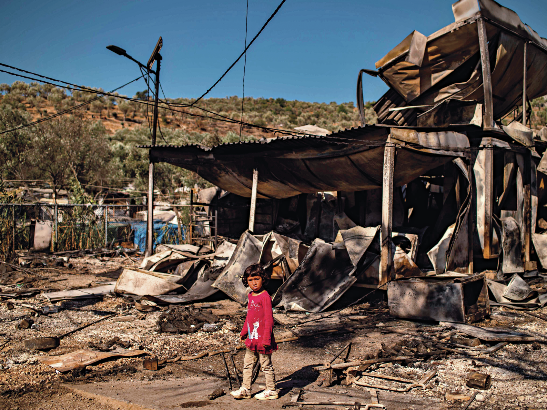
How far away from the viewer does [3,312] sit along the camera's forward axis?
7877 mm

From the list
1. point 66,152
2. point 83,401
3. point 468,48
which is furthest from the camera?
point 66,152

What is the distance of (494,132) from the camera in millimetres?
10081

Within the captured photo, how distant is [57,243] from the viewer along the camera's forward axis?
15.2 m

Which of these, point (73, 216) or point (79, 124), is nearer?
point (73, 216)

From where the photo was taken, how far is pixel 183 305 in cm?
873

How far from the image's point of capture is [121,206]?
16.1 m

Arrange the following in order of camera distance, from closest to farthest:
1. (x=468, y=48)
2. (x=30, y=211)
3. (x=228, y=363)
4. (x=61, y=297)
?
(x=228, y=363) → (x=61, y=297) → (x=468, y=48) → (x=30, y=211)

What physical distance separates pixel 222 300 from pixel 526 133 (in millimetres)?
9250

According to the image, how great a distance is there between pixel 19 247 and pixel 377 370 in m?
13.8

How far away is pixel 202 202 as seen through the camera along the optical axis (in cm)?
1628

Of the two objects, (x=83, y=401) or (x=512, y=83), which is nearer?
(x=83, y=401)

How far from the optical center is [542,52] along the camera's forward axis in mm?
12065

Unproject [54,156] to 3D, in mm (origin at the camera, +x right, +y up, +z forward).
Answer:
(-14338, 3206, 27179)

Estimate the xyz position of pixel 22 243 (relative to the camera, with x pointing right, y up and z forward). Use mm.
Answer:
(-8795, -1332, 14590)

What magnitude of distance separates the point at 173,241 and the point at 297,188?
7.03 meters

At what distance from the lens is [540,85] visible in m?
13.6

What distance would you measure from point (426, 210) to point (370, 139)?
472cm

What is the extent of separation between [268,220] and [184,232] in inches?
175

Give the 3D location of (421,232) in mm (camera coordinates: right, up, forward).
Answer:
(3667, -670, 10110)

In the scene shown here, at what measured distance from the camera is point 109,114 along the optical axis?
54.5 m

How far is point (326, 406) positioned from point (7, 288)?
9241 millimetres

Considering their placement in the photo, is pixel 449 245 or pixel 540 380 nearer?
pixel 540 380
